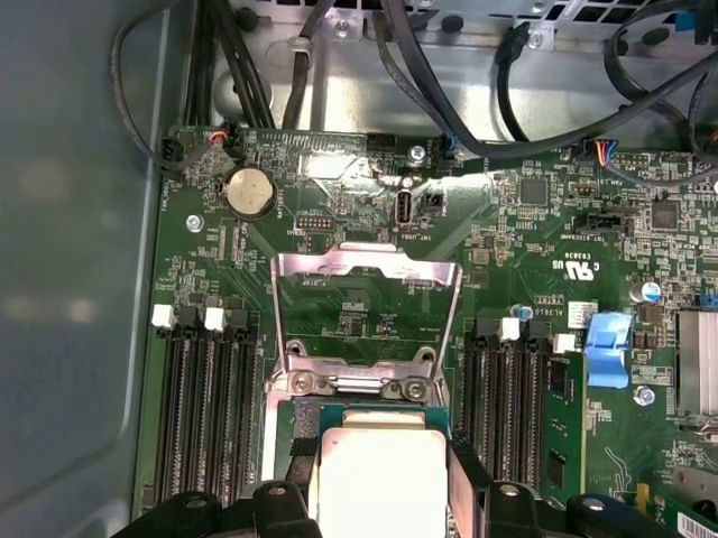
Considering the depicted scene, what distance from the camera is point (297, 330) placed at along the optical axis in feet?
0.616

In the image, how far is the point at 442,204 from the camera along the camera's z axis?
0.189 metres

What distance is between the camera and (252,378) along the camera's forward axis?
18.4cm

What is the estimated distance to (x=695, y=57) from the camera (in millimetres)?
214

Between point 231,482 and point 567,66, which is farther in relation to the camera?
point 567,66

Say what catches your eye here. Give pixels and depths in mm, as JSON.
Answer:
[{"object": "case wall", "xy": [67, 280], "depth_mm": 137}]

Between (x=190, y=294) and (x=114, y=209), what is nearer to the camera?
(x=114, y=209)

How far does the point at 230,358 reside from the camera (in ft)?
0.604

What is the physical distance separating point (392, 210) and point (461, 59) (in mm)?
86

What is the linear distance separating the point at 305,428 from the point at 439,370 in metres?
0.059

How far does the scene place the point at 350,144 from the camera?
195 mm

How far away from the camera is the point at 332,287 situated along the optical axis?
190mm

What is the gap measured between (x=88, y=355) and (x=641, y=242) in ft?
0.732

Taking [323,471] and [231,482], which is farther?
[231,482]

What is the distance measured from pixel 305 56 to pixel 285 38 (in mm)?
15

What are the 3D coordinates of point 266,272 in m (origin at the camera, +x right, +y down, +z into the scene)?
(-0.038, 0.000, 0.190)

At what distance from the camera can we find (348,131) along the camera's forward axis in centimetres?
21.0

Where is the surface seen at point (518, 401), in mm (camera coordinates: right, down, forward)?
(66, 53, 182)
